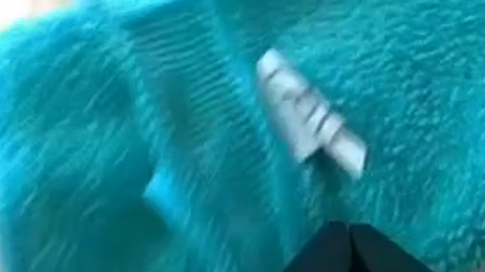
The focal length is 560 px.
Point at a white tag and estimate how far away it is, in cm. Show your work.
Position in the image: (310, 127)
Endpoints: (257, 68), (356, 179)
Size in pixels = √((356 - 257)² + (179 - 68)²) = 149 px
Physical size ≈ 3.4 cm
Distance = focal length · physical size / size in pixels = 560 · 3.4 / 149 = 12.8 cm
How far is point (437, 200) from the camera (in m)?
0.117
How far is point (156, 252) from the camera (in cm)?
12.1
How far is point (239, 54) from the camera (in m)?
0.128
